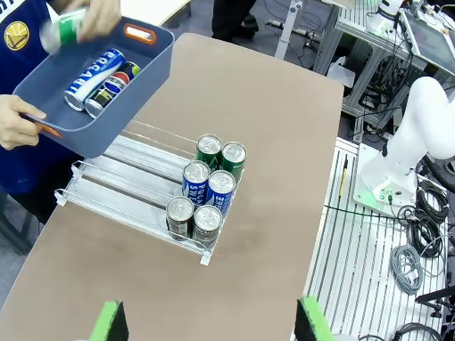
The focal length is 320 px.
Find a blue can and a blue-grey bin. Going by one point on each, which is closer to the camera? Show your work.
Blue can: at (195, 172), depth ≈ 60.9 cm
Blue-grey bin: at (88, 136), depth ≈ 48.1 cm
Depths: 48.1 < 60.9
Closer: blue-grey bin
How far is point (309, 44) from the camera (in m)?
2.488
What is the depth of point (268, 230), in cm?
72.6
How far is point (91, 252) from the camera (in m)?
0.660
